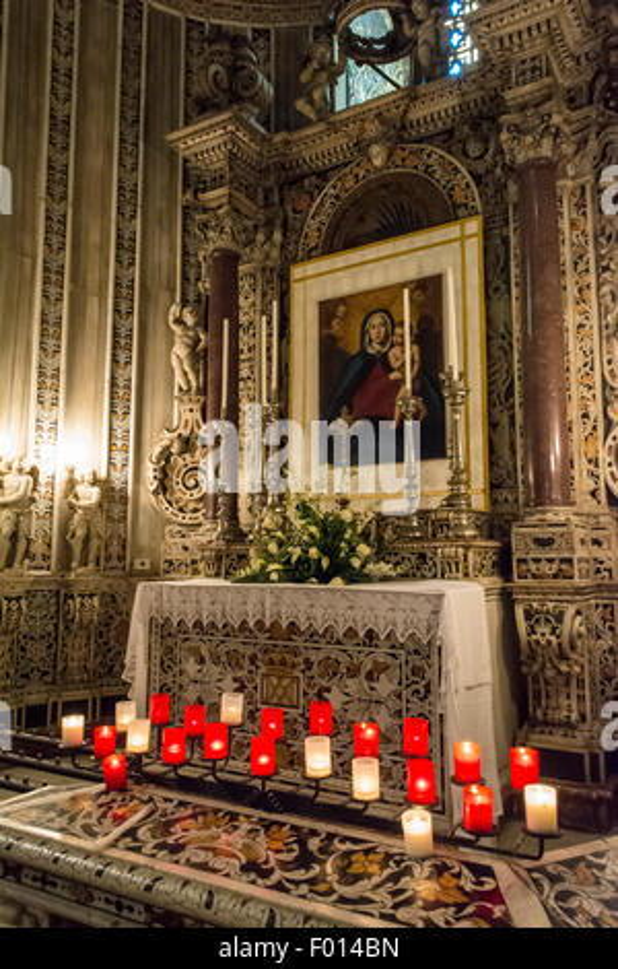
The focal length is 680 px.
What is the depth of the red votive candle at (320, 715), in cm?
356.8
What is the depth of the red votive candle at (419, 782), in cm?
284.2
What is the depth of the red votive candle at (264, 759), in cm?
326.0
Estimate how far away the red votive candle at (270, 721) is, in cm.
368.2
